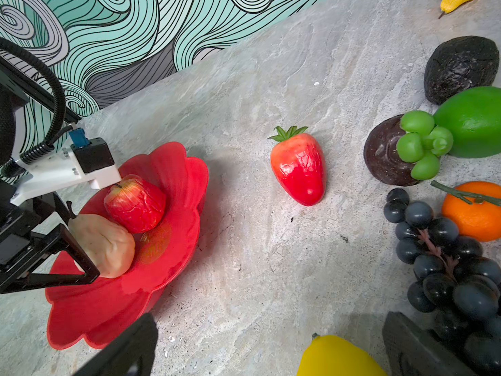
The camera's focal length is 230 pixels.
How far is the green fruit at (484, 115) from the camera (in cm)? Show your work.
Actual size ≈ 5.4 cm
Opposite edges: (472, 88), (500, 152)
Apparent size = √((500 − 472)² + (152 − 88)²) = 70 px
Depth = focal length × actual size ÷ apparent size = 230 × 5.4 ÷ 70 = 17.7 cm
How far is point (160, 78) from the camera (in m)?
0.668
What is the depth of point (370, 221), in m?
0.219
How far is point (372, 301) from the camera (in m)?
0.187
